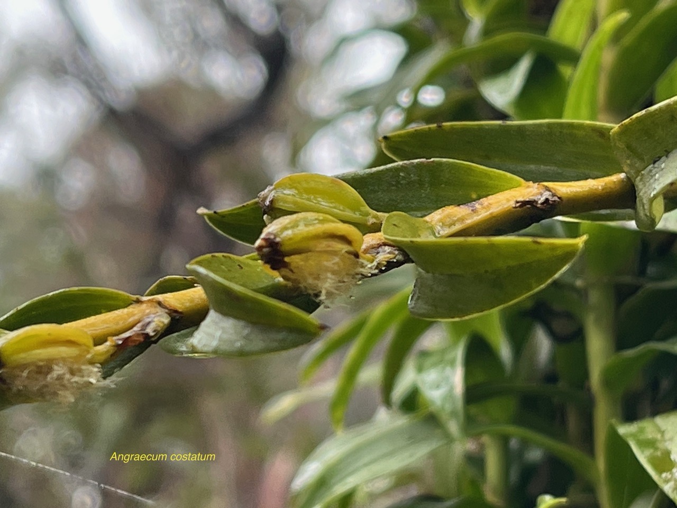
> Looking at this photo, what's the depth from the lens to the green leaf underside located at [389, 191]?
4 inches.
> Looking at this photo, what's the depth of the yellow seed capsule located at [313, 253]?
3 inches.
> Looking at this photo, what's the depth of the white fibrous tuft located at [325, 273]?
3 inches.
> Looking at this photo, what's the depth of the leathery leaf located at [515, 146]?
4 inches.
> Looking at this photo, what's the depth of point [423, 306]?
3 inches.
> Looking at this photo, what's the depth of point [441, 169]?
4 inches.
